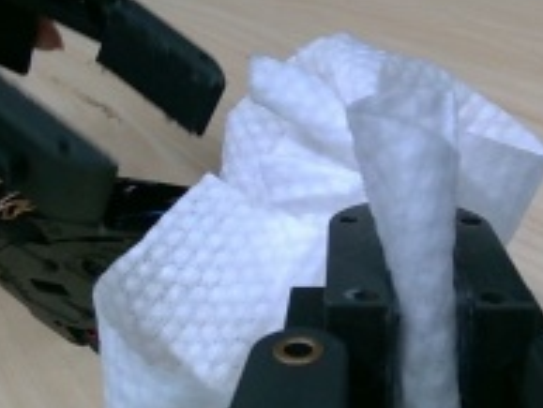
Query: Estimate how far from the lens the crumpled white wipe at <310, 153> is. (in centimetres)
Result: Depth: 13 centimetres.
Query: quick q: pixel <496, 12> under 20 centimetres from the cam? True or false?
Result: False.
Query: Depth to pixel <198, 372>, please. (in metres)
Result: Close to 0.11 metres.
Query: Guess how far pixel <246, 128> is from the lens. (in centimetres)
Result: 15 centimetres, roughly.
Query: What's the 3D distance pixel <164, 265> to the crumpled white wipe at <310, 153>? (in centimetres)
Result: Approximately 4 centimetres.
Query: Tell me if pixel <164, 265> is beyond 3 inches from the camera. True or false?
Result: True.
